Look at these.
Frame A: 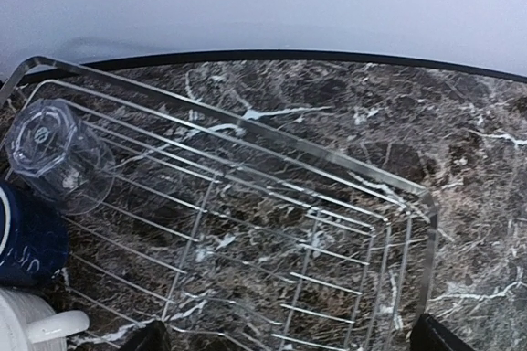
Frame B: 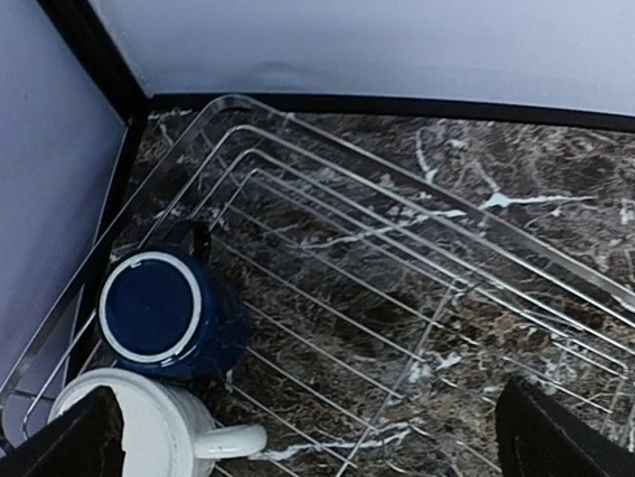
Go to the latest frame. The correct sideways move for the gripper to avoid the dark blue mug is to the right.
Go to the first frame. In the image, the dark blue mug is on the left.
